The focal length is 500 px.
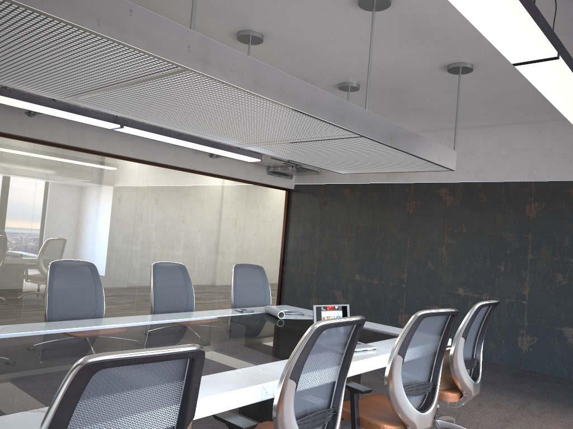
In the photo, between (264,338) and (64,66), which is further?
(264,338)

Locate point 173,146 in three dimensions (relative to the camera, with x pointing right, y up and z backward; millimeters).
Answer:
(-1707, 1024, -7474)

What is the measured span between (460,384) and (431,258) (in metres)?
4.17

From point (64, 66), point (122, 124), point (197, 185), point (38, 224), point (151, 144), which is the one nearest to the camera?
point (64, 66)

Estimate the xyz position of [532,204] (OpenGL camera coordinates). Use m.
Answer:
(3.35, 0.13, -6.74)

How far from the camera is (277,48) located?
193 inches

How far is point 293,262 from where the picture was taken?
31.0ft

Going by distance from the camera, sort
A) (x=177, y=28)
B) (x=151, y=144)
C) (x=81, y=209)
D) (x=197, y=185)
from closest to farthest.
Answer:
(x=177, y=28) → (x=81, y=209) → (x=151, y=144) → (x=197, y=185)

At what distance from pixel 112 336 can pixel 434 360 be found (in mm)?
2095

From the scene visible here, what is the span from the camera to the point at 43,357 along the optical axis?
266 centimetres

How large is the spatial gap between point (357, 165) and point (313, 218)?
13.3 ft

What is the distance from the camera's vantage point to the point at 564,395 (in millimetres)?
5528

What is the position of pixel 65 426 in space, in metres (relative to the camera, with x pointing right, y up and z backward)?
(-0.58, -0.56, -1.30)

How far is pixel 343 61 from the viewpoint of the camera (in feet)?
16.8

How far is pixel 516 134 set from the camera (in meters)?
6.97

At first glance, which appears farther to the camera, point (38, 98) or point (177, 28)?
point (38, 98)

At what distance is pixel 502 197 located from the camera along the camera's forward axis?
23.0 feet

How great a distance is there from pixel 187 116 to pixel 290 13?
4.32ft

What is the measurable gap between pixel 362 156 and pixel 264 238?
4.81 meters

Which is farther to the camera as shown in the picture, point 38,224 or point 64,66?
point 38,224

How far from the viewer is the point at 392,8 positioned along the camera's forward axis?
3.88 metres

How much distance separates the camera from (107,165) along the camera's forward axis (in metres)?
6.82

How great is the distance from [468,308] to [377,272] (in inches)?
62.4
